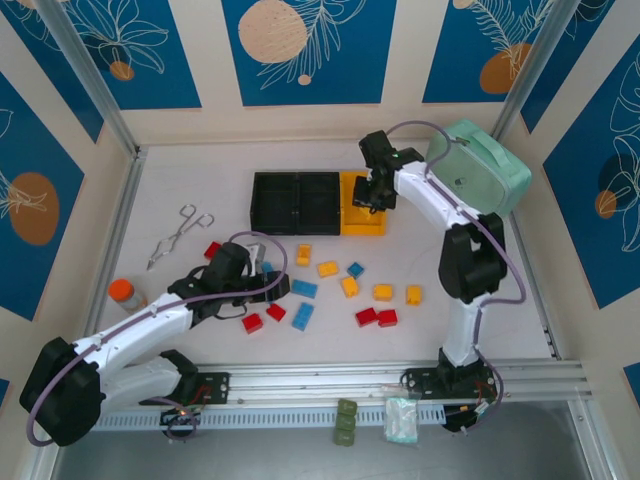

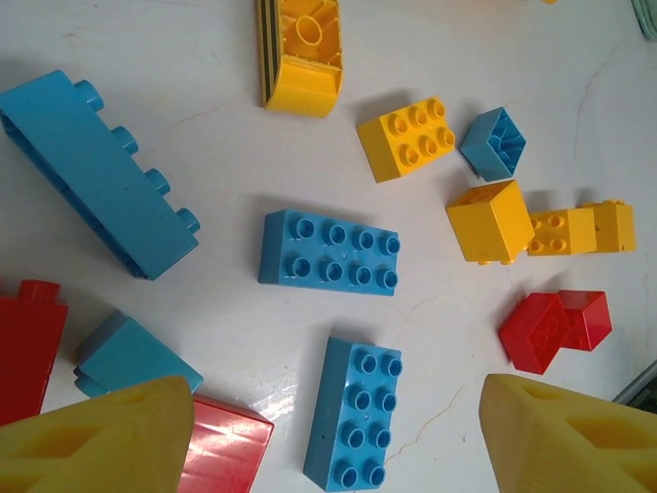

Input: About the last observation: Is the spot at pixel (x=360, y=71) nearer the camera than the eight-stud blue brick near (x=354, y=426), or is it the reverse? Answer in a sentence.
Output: Comparing the spot at pixel (x=360, y=71) with the eight-stud blue brick near (x=354, y=426), the nearer to the camera is the eight-stud blue brick near (x=354, y=426).
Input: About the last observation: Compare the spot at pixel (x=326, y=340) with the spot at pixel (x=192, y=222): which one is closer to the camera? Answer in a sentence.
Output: Between the spot at pixel (x=326, y=340) and the spot at pixel (x=192, y=222), the one closer to the camera is the spot at pixel (x=192, y=222).
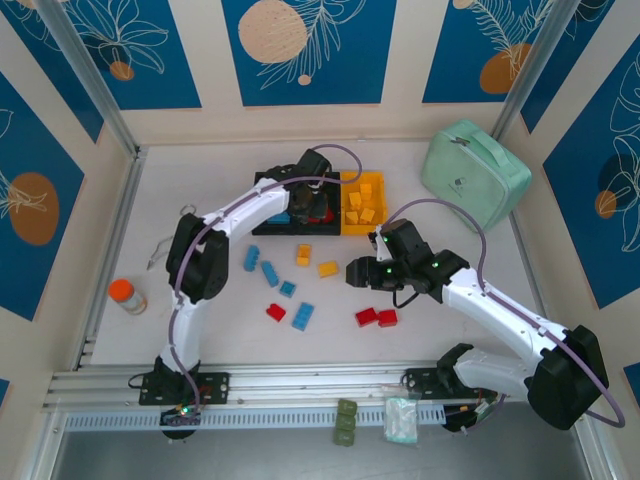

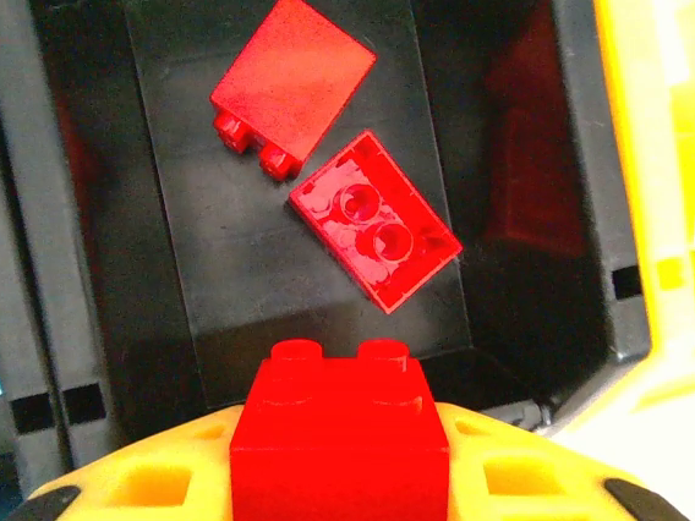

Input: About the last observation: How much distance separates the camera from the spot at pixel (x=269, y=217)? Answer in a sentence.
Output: The camera is separated from the spot at pixel (x=269, y=217) by 6.5 inches.
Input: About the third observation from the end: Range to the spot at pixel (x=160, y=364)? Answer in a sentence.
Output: Looking through the camera, the spot at pixel (x=160, y=364) is about 4.9 inches away.
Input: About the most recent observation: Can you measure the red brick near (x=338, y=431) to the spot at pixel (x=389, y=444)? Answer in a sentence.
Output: Measured in 3D, the distance from the red brick near (x=338, y=431) to the spot at pixel (x=389, y=444) is 0.3 inches.
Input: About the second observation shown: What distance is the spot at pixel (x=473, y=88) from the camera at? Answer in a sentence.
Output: The camera's distance to the spot at pixel (x=473, y=88) comes out to 10.7 inches.
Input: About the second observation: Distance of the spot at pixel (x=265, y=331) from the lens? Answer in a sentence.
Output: The camera sees the spot at pixel (x=265, y=331) at a depth of 7.0 inches.
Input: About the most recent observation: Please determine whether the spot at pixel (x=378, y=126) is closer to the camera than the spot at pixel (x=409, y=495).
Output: No.
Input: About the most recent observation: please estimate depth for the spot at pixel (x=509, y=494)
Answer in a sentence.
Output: By my estimate, the spot at pixel (x=509, y=494) is 2.7 inches from the camera.
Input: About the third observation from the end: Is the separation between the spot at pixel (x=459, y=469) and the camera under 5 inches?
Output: No.
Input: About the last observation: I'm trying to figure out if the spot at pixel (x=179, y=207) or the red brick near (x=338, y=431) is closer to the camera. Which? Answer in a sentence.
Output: For the spot at pixel (x=179, y=207) versus the red brick near (x=338, y=431), closer to the camera is the red brick near (x=338, y=431).
